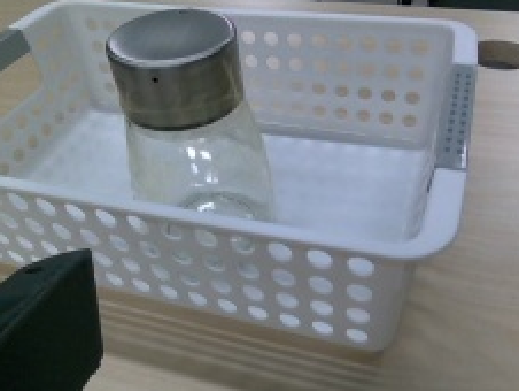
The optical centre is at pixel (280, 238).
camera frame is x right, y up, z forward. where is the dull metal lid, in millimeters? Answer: [-35, 49, 188]
